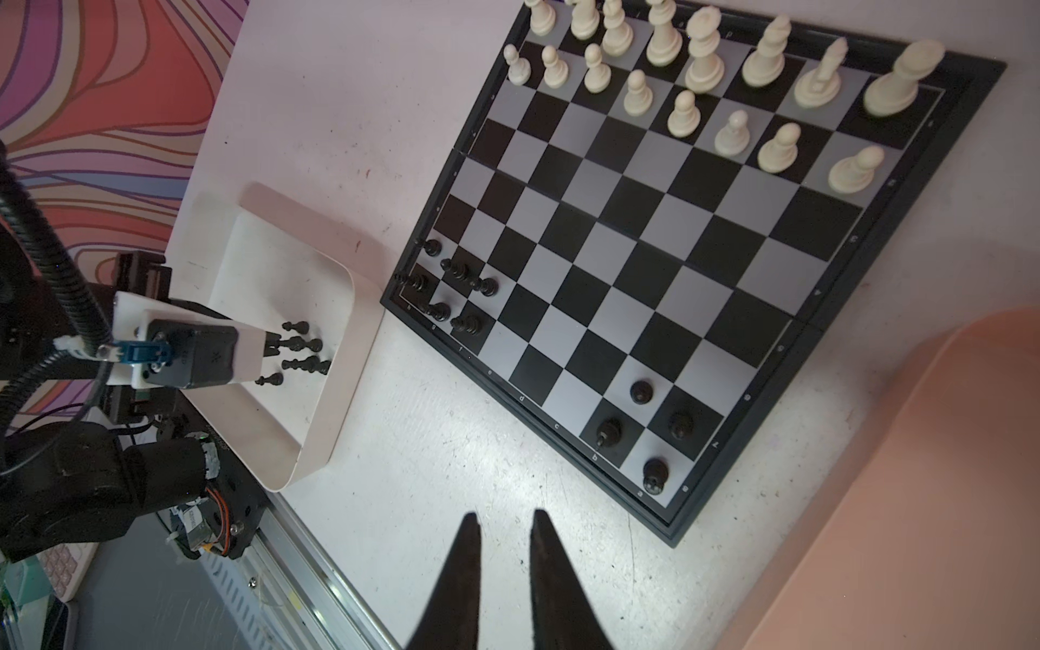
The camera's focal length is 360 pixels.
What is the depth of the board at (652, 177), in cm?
21.3
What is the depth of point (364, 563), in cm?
30.4
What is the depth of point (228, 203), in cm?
40.6
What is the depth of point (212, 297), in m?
0.428
